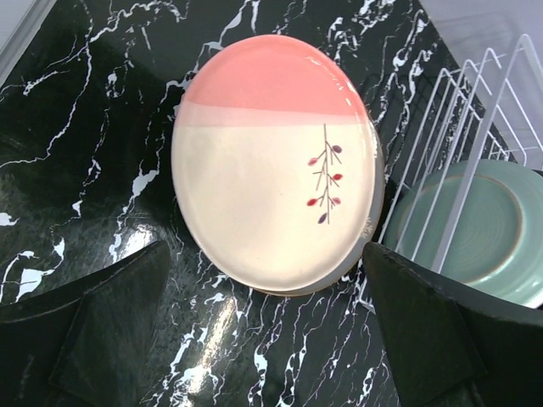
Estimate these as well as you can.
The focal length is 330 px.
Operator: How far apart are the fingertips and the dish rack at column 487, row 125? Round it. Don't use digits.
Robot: Thirty-six centimetres
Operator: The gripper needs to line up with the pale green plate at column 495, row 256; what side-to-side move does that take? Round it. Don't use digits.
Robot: Twenty-two centimetres right
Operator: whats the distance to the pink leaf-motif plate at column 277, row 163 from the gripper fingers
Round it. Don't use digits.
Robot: Fourteen centimetres
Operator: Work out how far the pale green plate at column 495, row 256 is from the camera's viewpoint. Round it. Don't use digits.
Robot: Thirty-three centimetres
